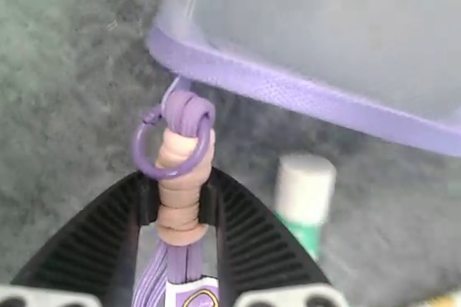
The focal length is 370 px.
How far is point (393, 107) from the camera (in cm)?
14.2
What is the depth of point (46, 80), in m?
0.14
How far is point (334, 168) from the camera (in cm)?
15.1
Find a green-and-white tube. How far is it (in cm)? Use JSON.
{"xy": [303, 200], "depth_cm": 13.7}
